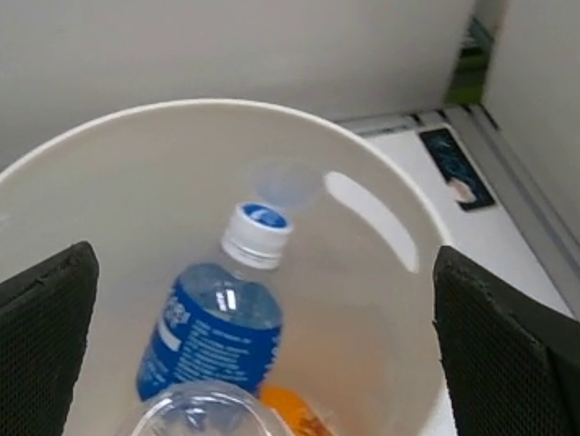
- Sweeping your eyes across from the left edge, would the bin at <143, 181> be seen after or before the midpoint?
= before
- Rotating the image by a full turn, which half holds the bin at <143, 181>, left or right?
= left
